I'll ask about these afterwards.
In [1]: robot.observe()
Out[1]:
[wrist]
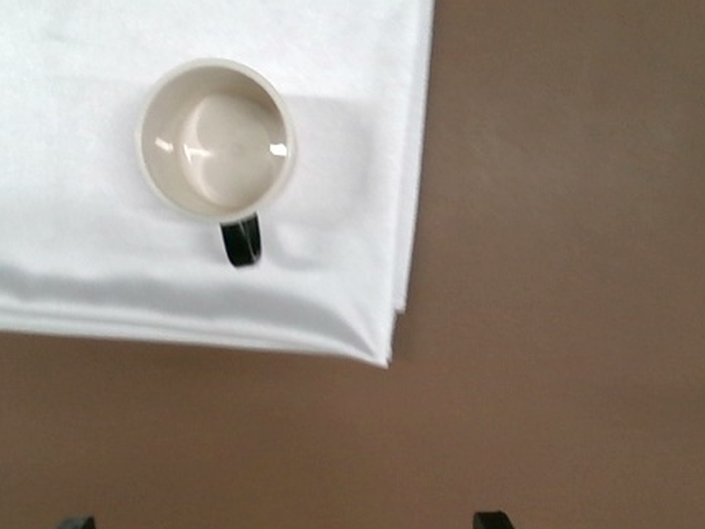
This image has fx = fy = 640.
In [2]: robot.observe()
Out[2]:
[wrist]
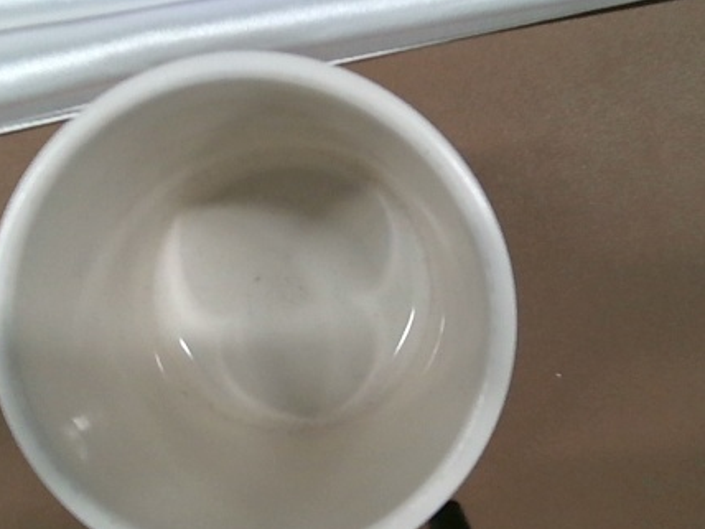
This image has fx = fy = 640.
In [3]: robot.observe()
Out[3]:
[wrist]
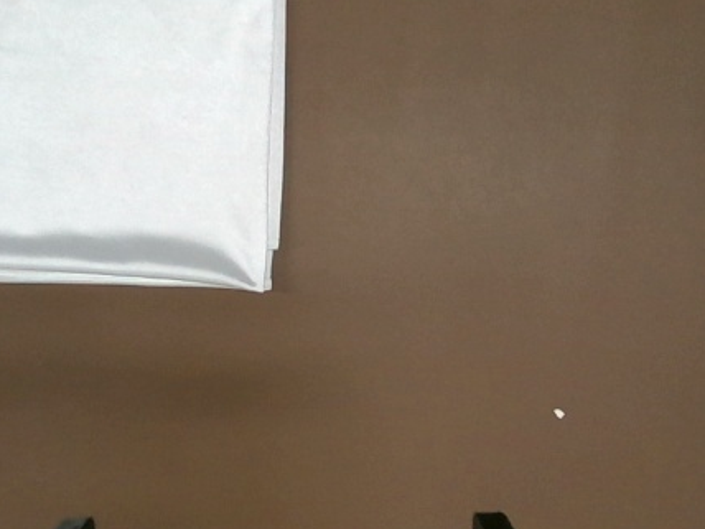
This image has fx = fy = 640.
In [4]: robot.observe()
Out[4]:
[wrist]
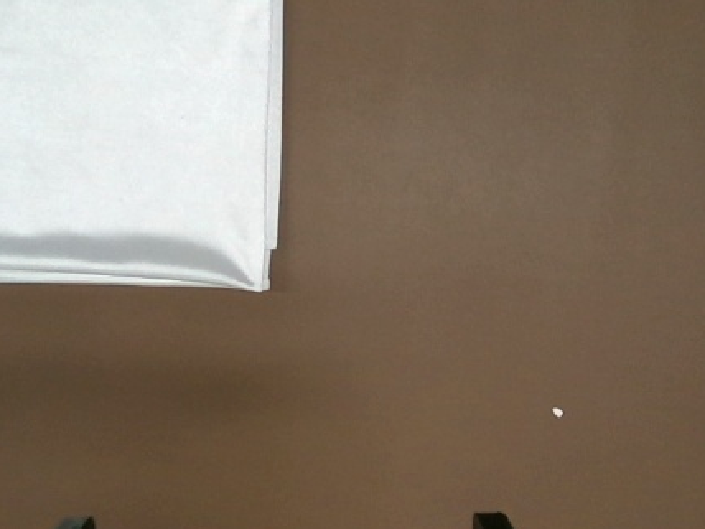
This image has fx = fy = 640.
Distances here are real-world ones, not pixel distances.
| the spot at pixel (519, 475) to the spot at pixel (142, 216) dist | 0.436 m |
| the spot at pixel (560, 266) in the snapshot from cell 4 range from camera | 0.605 m |
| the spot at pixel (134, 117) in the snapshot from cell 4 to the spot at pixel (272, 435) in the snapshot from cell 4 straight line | 0.324 m |
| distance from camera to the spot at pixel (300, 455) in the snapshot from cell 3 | 0.609 m |
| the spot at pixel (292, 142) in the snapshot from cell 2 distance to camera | 0.165 m |
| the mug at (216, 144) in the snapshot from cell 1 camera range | 0.461 m |
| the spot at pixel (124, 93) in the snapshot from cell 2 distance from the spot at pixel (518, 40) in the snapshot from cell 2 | 0.130 m |
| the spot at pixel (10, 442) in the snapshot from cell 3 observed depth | 0.599 m |
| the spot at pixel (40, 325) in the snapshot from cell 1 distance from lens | 0.468 m |
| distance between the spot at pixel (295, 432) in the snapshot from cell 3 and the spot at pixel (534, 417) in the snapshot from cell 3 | 0.231 m |
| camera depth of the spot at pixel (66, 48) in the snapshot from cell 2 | 0.189 m |
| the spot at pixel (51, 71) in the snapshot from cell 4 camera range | 0.575 m |
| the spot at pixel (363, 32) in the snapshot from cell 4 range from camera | 0.585 m |
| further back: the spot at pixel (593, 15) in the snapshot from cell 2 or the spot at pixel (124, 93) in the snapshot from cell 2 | the spot at pixel (593, 15) in the snapshot from cell 2 |
